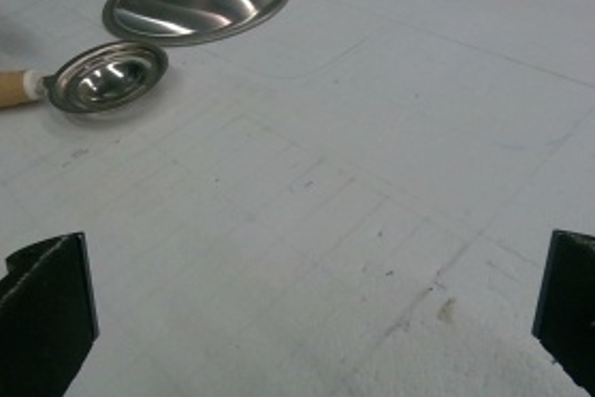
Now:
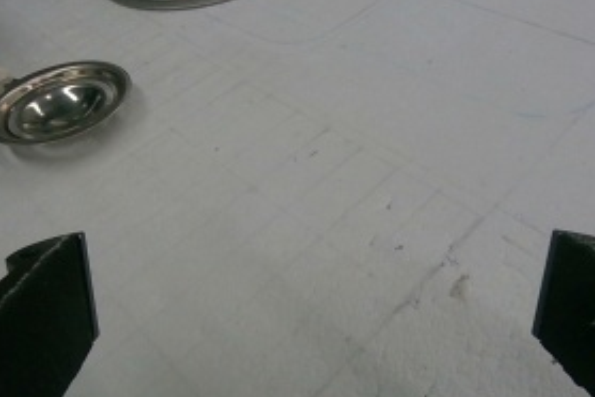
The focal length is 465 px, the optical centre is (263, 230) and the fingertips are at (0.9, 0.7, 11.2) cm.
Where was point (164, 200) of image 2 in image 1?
[168, 229]
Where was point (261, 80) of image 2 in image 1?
[259, 113]
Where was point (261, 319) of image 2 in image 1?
[260, 341]
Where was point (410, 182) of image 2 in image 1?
[400, 211]
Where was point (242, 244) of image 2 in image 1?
[241, 271]
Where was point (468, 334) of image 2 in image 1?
[455, 354]
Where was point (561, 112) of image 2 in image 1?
[540, 143]
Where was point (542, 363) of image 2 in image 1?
[525, 381]
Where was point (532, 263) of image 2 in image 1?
[514, 287]
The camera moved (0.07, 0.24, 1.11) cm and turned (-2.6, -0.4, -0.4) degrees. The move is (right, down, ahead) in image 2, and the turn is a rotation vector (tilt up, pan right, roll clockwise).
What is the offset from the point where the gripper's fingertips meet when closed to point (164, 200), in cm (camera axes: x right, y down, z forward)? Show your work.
Match in image 1: (168, 229)
Lens distortion: small
Corrected for the turn = (168, 229) rotated by (2.6, 0.4, 0.4) degrees = (171, 207)
Shift in x = 171 − 164 = 7 px, too small to triangulate
Depth by eye ≈ 19.8 cm
Right of the camera = (x − centre x) × depth ÷ focal length = (164 − 263) × 19.8 ÷ 465 = -4.2 cm
Down from the camera = (y − centre y) × depth ÷ focal length = (200 − 230) × 19.8 ÷ 465 = -1.3 cm
From the fingertips = (right, down, depth) − fingertips = (-4.2, -1.3, 19.8) − (0.9, 0.7, 11.2) = (-5.1, -2.0, 8.6) cm
Would the fingertips close on that exact spot? no
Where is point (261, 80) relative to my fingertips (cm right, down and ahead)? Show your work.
Match in image 1: (259, 113)
Lens distortion: small, but the parallax is too slight for a reliable depth
Depth by eye ≈ 24.2 cm
Right of the camera = (x − centre x) × depth ÷ focal length = (261 − 263) × 24.2 ÷ 465 = -0.1 cm
Down from the camera = (y − centre y) × depth ÷ focal length = (80 − 230) × 24.2 ÷ 465 = -7.8 cm
From the fingertips = (right, down, depth) − fingertips = (-0.1, -7.8, 24.2) − (0.9, 0.7, 11.2) = (-1.0, -8.5, 13.0) cm
Would the fingertips close on that exact spot? no
